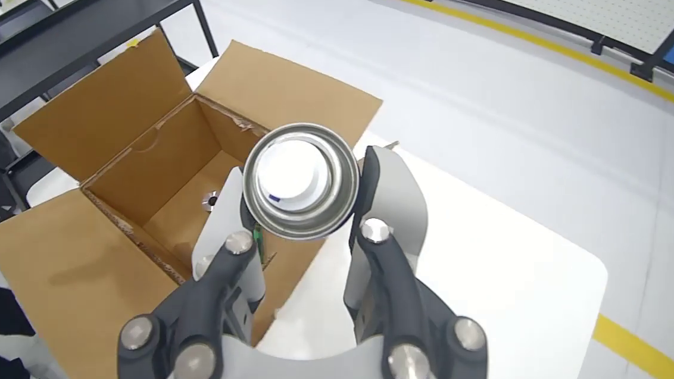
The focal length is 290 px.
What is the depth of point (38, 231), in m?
0.33
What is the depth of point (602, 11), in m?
1.61
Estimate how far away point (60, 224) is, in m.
0.34
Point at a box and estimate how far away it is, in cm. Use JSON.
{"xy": [95, 256], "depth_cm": 32.1}
